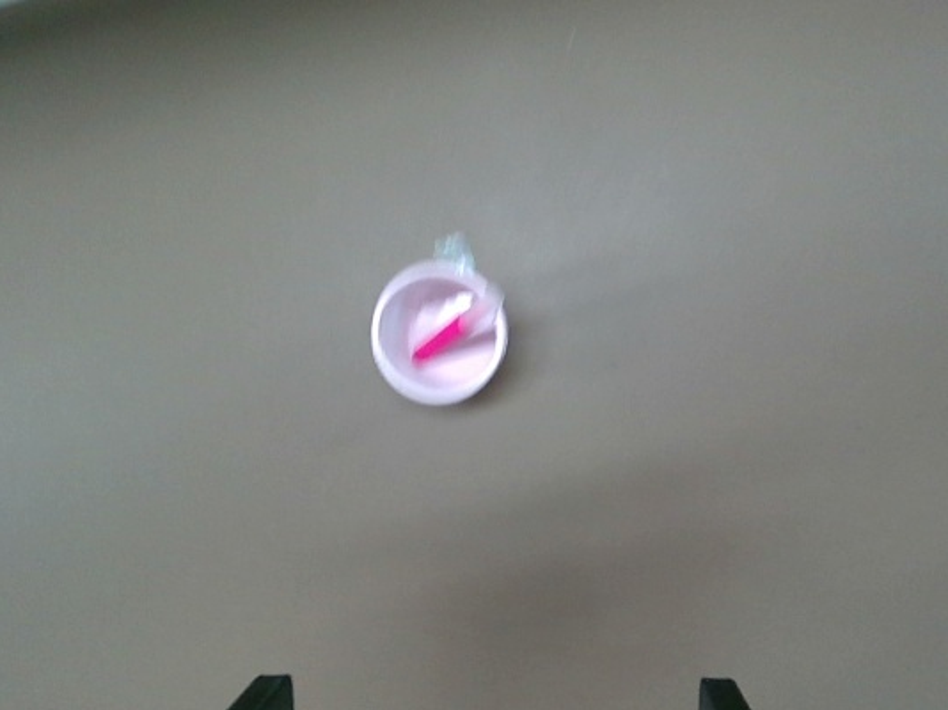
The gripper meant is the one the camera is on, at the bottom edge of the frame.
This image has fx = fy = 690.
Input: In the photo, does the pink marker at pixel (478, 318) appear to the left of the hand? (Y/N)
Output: Y
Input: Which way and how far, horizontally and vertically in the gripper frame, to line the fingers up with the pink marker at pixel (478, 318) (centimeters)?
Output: left by 3.9 cm and up by 11.8 cm
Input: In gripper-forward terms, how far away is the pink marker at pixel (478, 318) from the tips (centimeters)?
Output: around 38.1 cm
